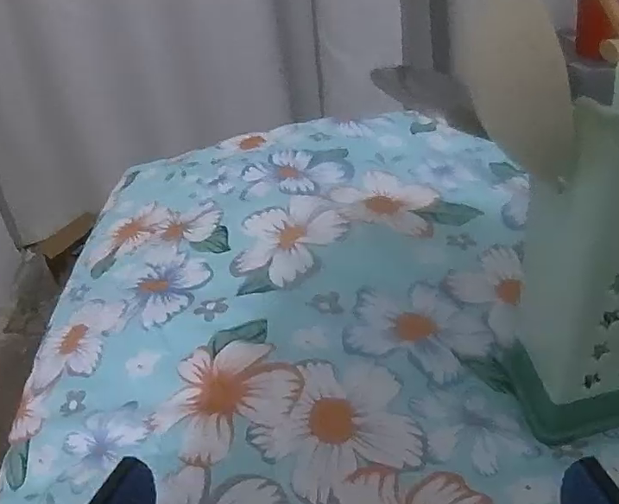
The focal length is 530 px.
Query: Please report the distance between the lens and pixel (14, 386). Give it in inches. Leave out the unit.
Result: 37.1
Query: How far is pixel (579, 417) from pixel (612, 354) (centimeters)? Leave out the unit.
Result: 3.1
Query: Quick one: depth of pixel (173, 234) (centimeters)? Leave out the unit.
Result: 33.7
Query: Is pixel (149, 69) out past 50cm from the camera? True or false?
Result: True.
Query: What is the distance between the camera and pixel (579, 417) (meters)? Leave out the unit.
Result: 0.180
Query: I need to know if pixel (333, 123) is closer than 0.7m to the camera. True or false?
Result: True.
